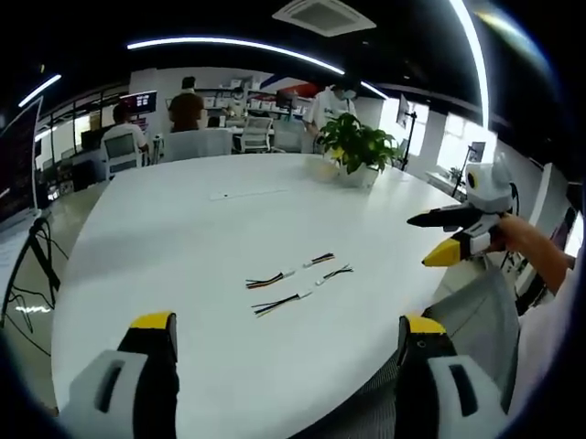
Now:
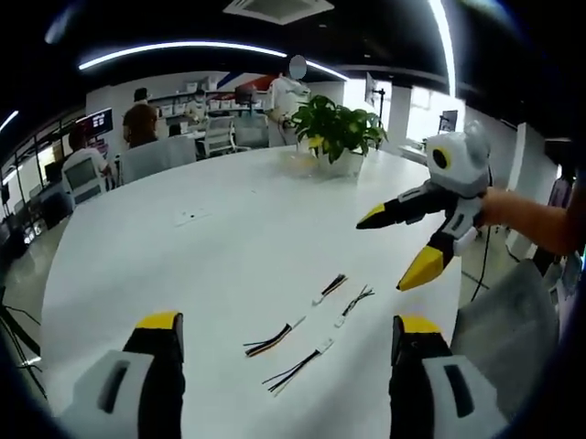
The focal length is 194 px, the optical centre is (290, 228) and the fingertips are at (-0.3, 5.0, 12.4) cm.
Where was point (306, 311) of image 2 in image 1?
[297, 268]
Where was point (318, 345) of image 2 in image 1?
[299, 291]
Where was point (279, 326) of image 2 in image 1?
[274, 274]
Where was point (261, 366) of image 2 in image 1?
[254, 295]
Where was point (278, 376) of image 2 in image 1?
[264, 304]
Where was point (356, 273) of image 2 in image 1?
[343, 254]
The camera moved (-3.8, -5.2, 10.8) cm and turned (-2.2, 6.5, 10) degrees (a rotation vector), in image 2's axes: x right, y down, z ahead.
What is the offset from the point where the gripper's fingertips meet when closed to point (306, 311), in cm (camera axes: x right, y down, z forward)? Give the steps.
In image 1: (297, 268)
Lens distortion: too large to triangulate
Depth ≈ 25.1 cm
Right of the camera ≈ 2.2 cm
Down from the camera ≈ 11.6 cm
From the fingertips = (right, down, depth) - fingertips = (2.2, 11.6, 25.1) - (-0.3, 5.0, 12.4) = (2.5, 6.6, 12.7) cm
Would the fingertips close on that exact spot? no
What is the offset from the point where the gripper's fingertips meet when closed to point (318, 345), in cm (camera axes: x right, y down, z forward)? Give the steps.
In image 1: (299, 291)
Lens distortion: too large to triangulate
Depth ≈ 20.8 cm
Right of the camera ≈ 3.4 cm
Down from the camera ≈ 14.6 cm
From the fingertips = (right, down, depth) - fingertips = (3.4, 14.6, 20.8) - (-0.3, 5.0, 12.4) = (3.7, 9.6, 8.4) cm
Would the fingertips close on that exact spot? no
